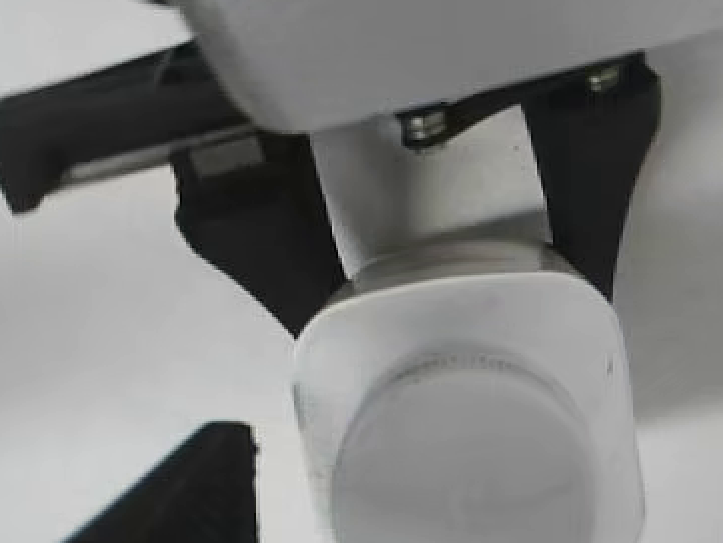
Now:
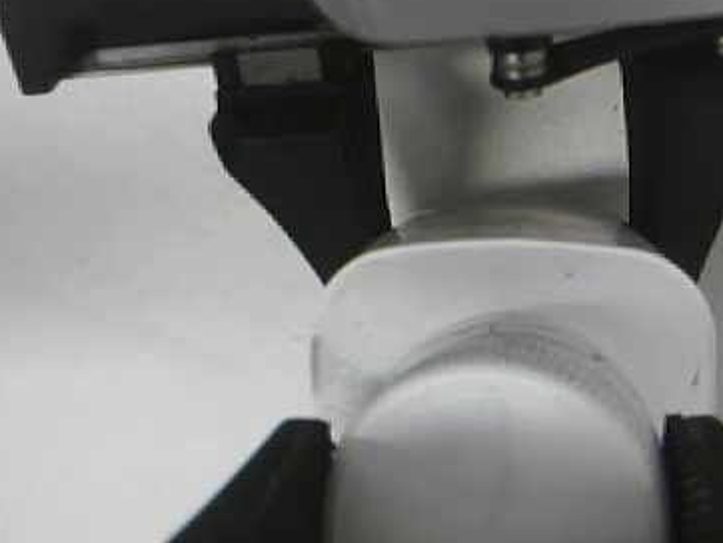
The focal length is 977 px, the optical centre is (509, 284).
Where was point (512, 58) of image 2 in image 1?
[417, 121]
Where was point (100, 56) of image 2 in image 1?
[74, 171]
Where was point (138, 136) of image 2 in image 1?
[110, 234]
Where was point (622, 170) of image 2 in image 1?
[539, 199]
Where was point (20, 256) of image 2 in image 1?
[17, 358]
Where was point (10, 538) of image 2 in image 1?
out of view
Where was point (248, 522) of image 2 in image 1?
on the gripper
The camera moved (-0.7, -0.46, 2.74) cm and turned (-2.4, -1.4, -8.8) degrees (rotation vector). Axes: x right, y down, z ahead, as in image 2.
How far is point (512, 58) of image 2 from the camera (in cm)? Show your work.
Same point in image 1: (417, 121)
Lens distortion: small
With the camera's turn undone = (417, 121) rotated by (2.4, 1.4, 8.8) degrees = (470, 69)
Disparity in x = 470 − 512 = -42 px
Pixels from centre = 470 − 509 = -39 px
Depth = (focal length × move right − pixels from centre × move ahead) ÷ disparity = (977 × (-0.7) − (-39) × 2.74) ÷ (-42) = (-683.9 − (-106.86)) ÷ (-42) = -577.04 ÷ (-42) = 13.7 cm
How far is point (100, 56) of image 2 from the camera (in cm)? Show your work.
Same point in image 1: (74, 171)
Lens distortion: small
With the camera's turn undone = (74, 171) rotated by (2.4, 1.4, 8.8) degrees = (125, 67)
Disparity in x = 125 − 100 = 25 px
Pixels from centre = 125 − 509 = -384 px
Depth = (focal length × move right − pixels from centre × move ahead) ÷ disparity = (977 × (-0.7) − (-384) × 2.74) ÷ 25 = (-683.9 − (-1052.16)) ÷ 25 = 368.26 ÷ 25 = 14.7 cm
